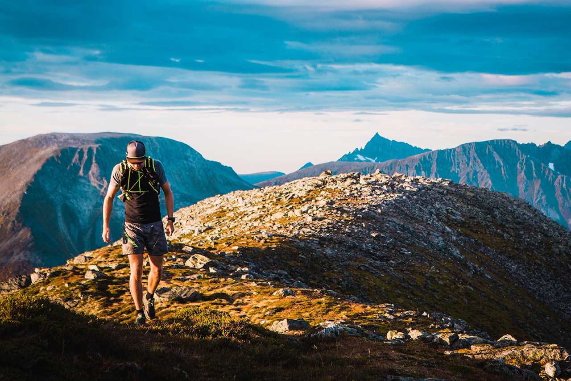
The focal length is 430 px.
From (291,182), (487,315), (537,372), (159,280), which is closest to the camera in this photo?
(537,372)

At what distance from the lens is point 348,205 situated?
144 ft

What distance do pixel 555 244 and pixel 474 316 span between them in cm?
3394

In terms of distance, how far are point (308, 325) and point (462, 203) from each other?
158 feet

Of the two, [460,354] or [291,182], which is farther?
[291,182]

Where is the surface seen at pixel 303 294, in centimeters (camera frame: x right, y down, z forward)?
(82, 473, 1947)

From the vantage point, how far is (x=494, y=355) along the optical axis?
38.7 feet

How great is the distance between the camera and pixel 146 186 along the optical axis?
1236cm

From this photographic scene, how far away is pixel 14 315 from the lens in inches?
329

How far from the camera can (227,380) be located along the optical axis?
27.4 ft

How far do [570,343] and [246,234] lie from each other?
30.3 metres

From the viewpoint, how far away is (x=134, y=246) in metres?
12.4

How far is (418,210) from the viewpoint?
4831cm

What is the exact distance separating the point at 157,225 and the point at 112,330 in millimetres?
3768

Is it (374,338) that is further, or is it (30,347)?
(374,338)

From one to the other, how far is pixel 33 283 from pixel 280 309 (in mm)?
12087

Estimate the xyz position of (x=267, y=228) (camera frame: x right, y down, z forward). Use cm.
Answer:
(-157, 333, 3806)

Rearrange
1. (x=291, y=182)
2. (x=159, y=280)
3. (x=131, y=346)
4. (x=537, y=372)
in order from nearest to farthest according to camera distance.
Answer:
(x=131, y=346) < (x=537, y=372) < (x=159, y=280) < (x=291, y=182)

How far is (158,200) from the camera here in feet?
41.1

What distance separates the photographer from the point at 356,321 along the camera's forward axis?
15734mm

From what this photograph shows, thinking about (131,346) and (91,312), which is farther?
(91,312)

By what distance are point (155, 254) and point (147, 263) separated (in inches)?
380

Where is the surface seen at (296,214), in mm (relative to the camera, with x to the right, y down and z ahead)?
(1118, 2367, 42031)
